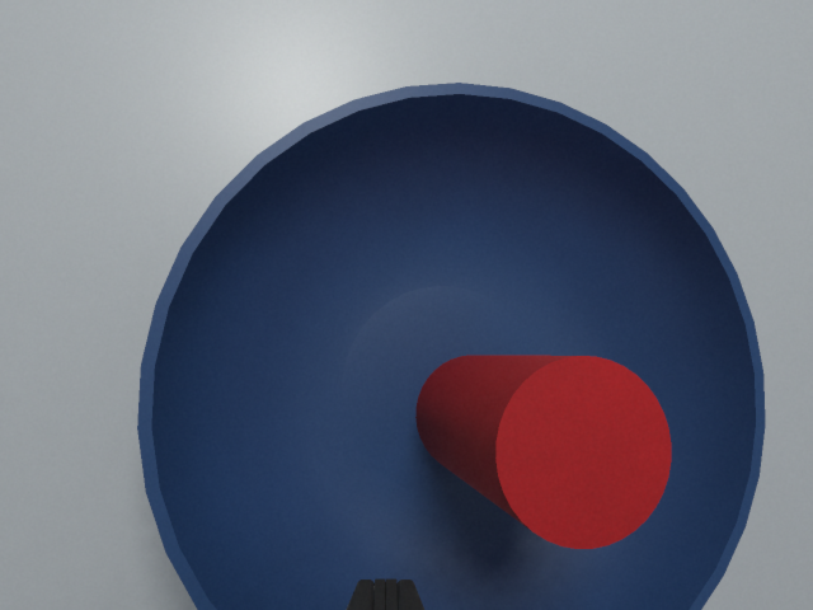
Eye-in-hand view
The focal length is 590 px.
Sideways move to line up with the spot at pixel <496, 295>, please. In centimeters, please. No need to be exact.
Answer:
Looks like 4 centimeters to the right.
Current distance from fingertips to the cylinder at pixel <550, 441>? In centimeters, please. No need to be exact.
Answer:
Looks like 5 centimeters.
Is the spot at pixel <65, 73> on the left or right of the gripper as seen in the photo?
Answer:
The spot at pixel <65, 73>? left.
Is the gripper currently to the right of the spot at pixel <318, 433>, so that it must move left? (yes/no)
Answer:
yes
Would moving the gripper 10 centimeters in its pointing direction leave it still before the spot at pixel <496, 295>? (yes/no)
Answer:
no
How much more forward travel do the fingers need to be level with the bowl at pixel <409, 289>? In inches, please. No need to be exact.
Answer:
That'd be 3 inches.
